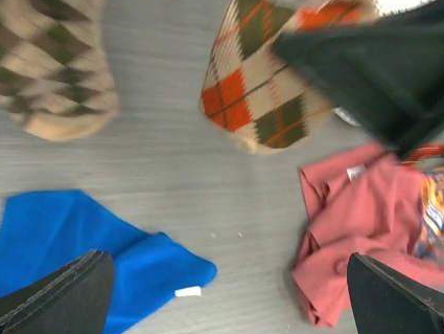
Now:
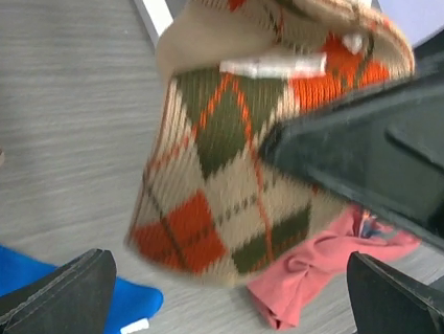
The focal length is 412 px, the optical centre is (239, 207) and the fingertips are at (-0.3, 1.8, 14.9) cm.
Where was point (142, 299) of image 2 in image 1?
[198, 269]
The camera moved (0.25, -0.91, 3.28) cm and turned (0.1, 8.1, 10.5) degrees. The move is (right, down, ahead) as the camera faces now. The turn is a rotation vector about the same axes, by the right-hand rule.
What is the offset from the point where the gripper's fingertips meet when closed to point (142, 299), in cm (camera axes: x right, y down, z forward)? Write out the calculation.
Same point in image 1: (198, 269)
Lens distortion: small
Without the rotation = (198, 269) rotated by (-0.1, -8.1, -10.5) degrees = (151, 283)
Disparity in y = 283 − 299 = -16 px
Pixels from centre = 283 − 207 = 76 px
Depth = (focal length × move down − pixels from centre × move ahead) ÷ disparity = (412 × (-0.91) − 76 × 3.28) ÷ (-16) = (-374.92 − 249.28) ÷ (-16) = -624.2 ÷ (-16) = 39.0 cm
Right of the camera = (x − centre x) × depth ÷ focal length = (142 − 239) × 39.0 ÷ 412 = -9.2 cm
Down from the camera = (y − centre y) × depth ÷ focal length = (299 − 207) × 39.0 ÷ 412 = 8.7 cm
Offset = (right, down, depth) − fingertips = (-9.2, 8.7, 39.0) − (-0.3, 1.8, 14.9) = (-8.9, 6.9, 24.1) cm
Between the fingers? no
